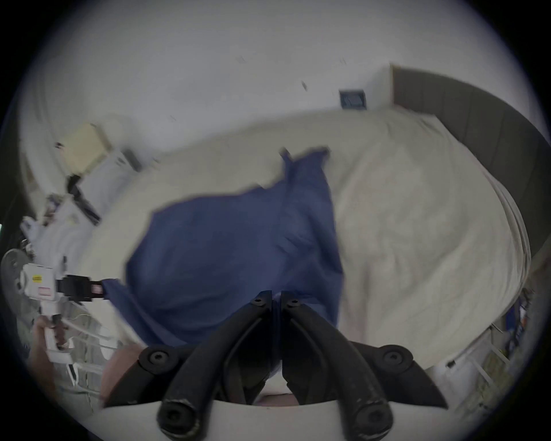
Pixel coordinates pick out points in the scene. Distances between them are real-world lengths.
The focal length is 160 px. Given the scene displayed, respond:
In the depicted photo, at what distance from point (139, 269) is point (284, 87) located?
113.6 cm

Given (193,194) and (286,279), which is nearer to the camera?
(286,279)

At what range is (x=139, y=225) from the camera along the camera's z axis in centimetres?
42.6

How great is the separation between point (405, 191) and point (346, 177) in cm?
13.6

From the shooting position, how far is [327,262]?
0.227 m

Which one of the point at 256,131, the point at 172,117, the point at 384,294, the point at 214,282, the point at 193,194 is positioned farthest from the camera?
the point at 172,117

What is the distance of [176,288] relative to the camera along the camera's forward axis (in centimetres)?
25.1

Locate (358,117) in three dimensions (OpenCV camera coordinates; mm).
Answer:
(355, -443, 549)

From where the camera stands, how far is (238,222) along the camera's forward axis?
0.319 metres

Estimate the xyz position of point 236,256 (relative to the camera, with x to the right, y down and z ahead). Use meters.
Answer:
(-0.068, 0.062, 0.273)

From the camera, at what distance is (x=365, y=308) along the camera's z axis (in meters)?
0.174

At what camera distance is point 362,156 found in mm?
359

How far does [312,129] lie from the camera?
0.532 meters

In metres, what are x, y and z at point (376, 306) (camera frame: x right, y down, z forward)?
(0.134, 0.114, 0.171)

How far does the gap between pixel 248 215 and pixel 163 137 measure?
130.9 centimetres

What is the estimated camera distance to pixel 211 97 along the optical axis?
830 millimetres

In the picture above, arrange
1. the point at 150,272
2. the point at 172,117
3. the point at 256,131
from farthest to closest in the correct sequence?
the point at 172,117, the point at 256,131, the point at 150,272

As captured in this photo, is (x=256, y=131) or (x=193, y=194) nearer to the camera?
(x=193, y=194)

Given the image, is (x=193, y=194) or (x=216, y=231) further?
(x=193, y=194)

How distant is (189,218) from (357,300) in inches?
15.00

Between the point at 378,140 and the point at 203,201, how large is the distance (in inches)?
21.09

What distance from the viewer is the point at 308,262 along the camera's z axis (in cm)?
22.9

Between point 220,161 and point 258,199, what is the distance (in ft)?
0.953
